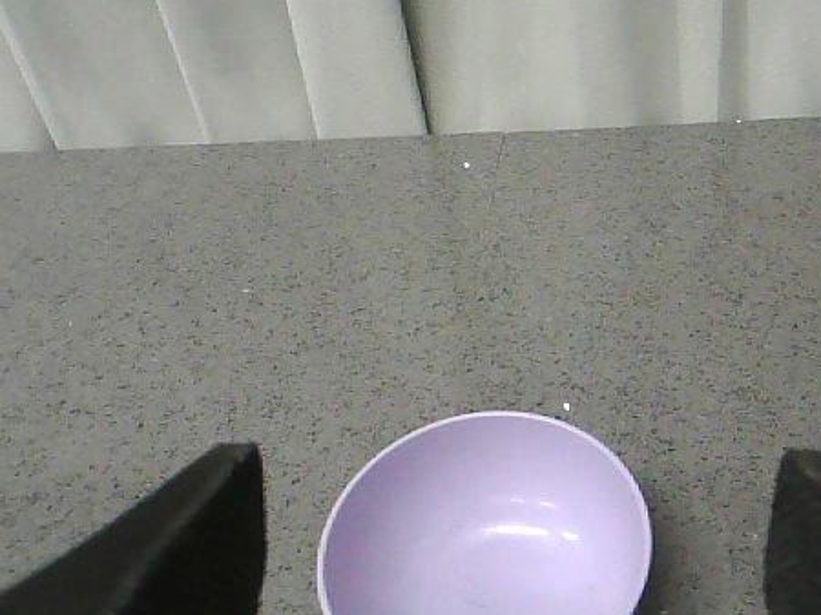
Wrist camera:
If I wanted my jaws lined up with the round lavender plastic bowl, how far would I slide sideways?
0.015 m left

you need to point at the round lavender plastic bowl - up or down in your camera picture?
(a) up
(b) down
b

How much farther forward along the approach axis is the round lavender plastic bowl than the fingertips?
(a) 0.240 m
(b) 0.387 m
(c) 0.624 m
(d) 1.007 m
a

